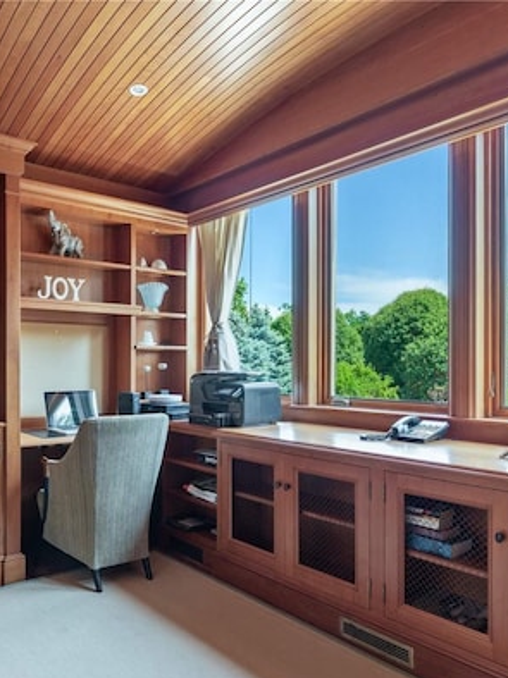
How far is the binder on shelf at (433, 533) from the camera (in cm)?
217.2
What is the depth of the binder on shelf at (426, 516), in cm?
219.5
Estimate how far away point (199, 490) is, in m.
3.51
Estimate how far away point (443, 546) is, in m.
2.16
